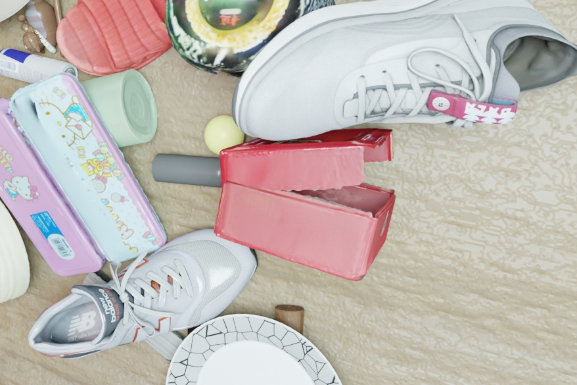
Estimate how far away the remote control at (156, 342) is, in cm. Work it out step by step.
Opposite edges: (85, 276), (176, 349)
Actual size across the view ~ 12.7 cm
Size in pixels = sqrt((176 - 85)**2 + (349 - 276)**2) = 117 px
Focal length ~ 600 px
Distance from the camera = focal length * actual size / size in pixels = 600 * 12.7 / 117 = 65.1 cm
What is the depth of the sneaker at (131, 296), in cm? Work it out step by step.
Opposite edges: (37, 351), (252, 250)
Actual size across the view ~ 23.0 cm
Size in pixels = sqrt((252 - 37)**2 + (351 - 250)**2) = 238 px
Distance from the camera = focal length * actual size / size in pixels = 600 * 23.0 / 238 = 58.0 cm
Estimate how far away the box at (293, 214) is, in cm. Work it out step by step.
Opposite edges: (219, 201), (395, 201)
Actual size across the view ~ 14.9 cm
Size in pixels = 395 - 219 = 176 px
Distance from the camera = focal length * actual size / size in pixels = 600 * 14.9 / 176 = 50.8 cm
